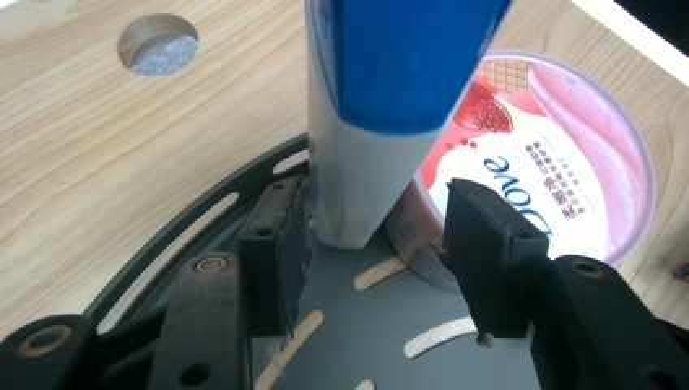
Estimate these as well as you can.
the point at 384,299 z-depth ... 18.1 centimetres
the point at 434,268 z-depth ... 16.3 centimetres
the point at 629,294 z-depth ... 6.1 centimetres
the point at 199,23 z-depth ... 23.1 centimetres
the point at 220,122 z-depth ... 20.8 centimetres
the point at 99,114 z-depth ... 20.5 centimetres
